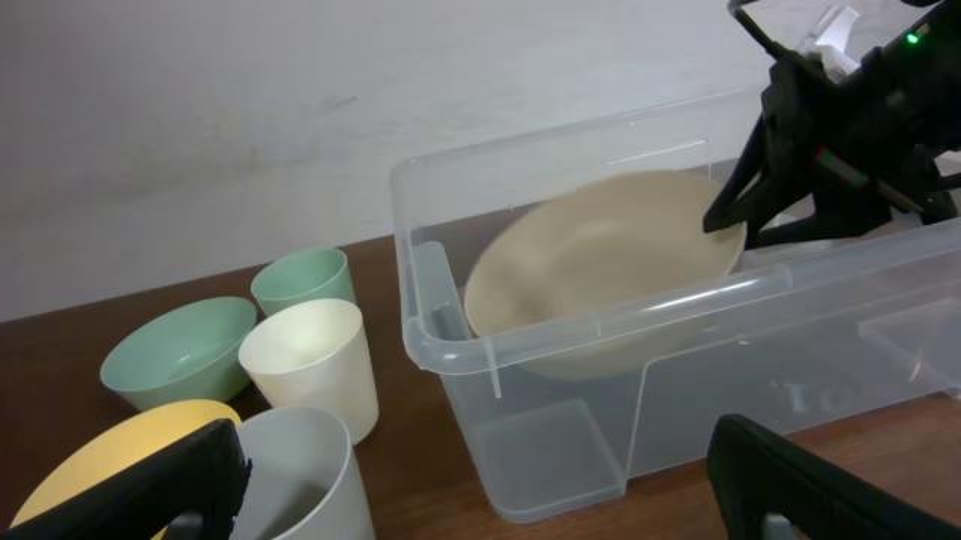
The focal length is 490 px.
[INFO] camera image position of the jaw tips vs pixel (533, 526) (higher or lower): higher
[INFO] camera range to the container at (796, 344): 22.6 cm
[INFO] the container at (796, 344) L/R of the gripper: right
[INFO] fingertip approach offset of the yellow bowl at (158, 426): 16.7 cm
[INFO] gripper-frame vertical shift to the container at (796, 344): 5.8 cm down
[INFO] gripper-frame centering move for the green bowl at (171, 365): 27.9 cm left, 19.5 cm down
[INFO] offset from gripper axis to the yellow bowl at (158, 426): 21.1 cm left, 15.8 cm down
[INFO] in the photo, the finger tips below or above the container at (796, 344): below
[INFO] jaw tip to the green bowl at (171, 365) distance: 44.2 cm
